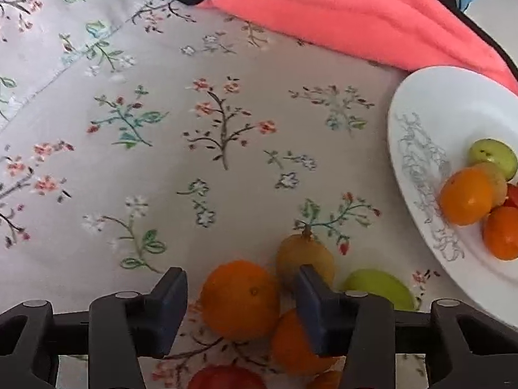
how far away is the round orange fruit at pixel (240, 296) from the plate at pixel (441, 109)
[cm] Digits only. 20.2
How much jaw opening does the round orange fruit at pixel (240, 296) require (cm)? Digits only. 3.2
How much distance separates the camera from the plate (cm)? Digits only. 27.1
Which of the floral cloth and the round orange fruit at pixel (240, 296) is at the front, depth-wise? round orange fruit
